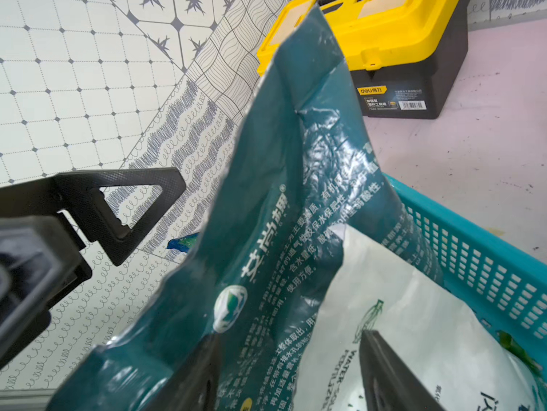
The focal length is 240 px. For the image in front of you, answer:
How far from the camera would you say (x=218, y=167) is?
0.63m

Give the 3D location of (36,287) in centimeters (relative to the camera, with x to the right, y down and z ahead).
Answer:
(-6.3, 2.0, 6.9)

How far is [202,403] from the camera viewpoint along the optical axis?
0.262ft

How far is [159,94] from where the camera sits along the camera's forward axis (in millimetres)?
507

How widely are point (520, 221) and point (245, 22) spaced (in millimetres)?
623

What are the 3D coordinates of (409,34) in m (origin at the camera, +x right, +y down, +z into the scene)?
(0.168, -0.195, 0.290)

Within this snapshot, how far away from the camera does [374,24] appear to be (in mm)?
311

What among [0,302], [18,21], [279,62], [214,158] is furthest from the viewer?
[214,158]

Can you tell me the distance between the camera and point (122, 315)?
1.940ft

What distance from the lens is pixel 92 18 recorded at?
0.42 meters

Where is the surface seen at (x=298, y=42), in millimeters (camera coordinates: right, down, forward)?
(11, -64, 103)

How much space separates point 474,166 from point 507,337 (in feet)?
0.67

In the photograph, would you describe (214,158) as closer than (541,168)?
No

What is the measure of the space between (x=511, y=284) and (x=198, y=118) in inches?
22.79

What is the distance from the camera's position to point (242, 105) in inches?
24.45

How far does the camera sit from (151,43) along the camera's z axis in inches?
18.84

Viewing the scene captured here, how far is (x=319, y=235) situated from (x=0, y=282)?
11.0 centimetres

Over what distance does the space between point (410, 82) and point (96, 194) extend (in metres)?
0.40

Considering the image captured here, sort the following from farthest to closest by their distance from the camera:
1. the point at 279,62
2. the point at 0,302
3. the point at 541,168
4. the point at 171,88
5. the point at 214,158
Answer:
the point at 214,158
the point at 171,88
the point at 541,168
the point at 279,62
the point at 0,302

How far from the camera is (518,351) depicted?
0.23m

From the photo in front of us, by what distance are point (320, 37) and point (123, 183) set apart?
5.47 inches

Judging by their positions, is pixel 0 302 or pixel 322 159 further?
pixel 322 159

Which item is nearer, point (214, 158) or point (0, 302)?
point (0, 302)
